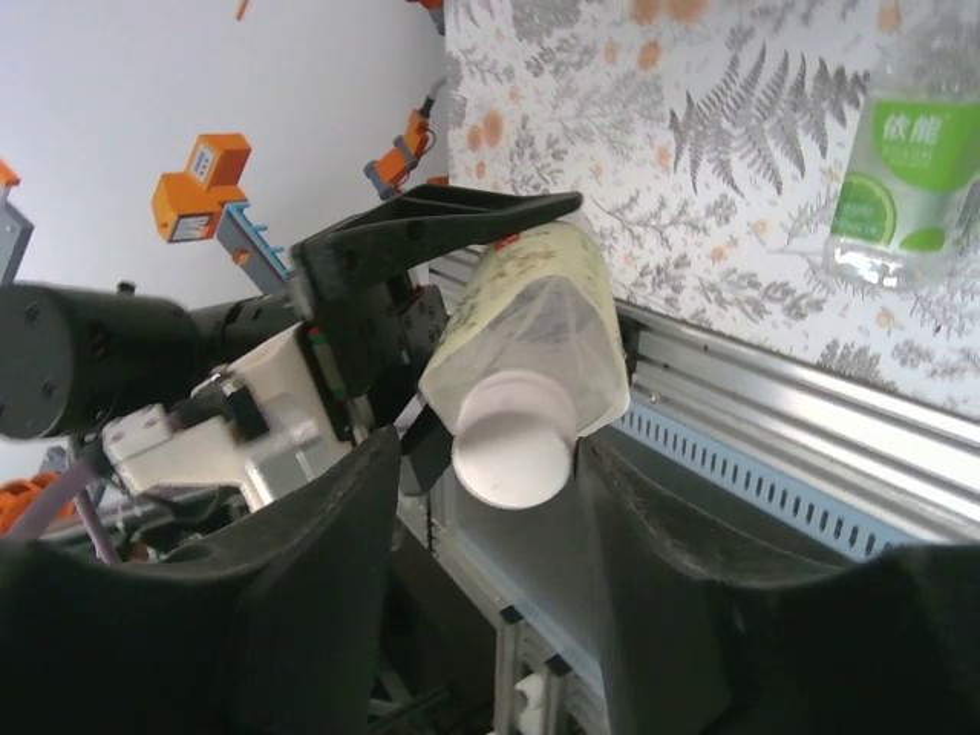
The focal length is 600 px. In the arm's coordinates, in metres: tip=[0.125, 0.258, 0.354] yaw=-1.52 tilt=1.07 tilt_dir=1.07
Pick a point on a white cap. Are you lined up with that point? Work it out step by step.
White cap: pixel (513, 444)
Where the gripper would land if it went straight down: (485, 442)
Gap right in the picture ≈ 0.007 m
Gap up in the picture ≈ 0.001 m
Picture right, in the arm's axes = (cos(yaw), sin(yaw)) = (cos(-1.52), sin(-1.52)) = (0.051, -0.999)
Picture up, in the arm's axes = (-sin(yaw), cos(yaw)) = (0.999, 0.051)
Move = gap right × picture right + gap up × picture up = 0.007 × (0.051, -0.999) + 0.001 × (0.999, 0.051) = (0.001, -0.007) m
New position = tip + move = (0.125, 0.258) + (0.001, -0.007) = (0.126, 0.251) m
Length of the move = √(0.001² + (-0.007)²) = 0.007 m
Lined up (within 0.02 m)? 0.007 < 0.02, so yes
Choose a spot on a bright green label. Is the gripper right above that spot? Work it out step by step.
Bright green label: pixel (904, 167)
Where the gripper would land if it went straight down: (485, 442)
Gap right in the picture ≈ -0.046 m (measured in the arm's xy plane; from this camera angle, the point appears right of the landing spot)
Gap up in the picture ≈ 0.052 m
Picture right, in the arm's axes = (cos(yaw), sin(yaw)) = (cos(-1.52), sin(-1.52)) = (0.051, -0.999)
Picture up, in the arm's axes = (-sin(yaw), cos(yaw)) = (0.999, 0.051)
Move = gap right × picture right + gap up × picture up = -0.046 × (0.051, -0.999) + 0.052 × (0.999, 0.051) = (0.050, 0.049) m
New position = tip + move = (0.125, 0.258) + (0.050, 0.049) = (0.175, 0.307) m
Length of the move = √(0.050² + 0.049²) = 0.070 m
Lined up (within 0.02 m)? 0.070 ≥ 0.02, so no
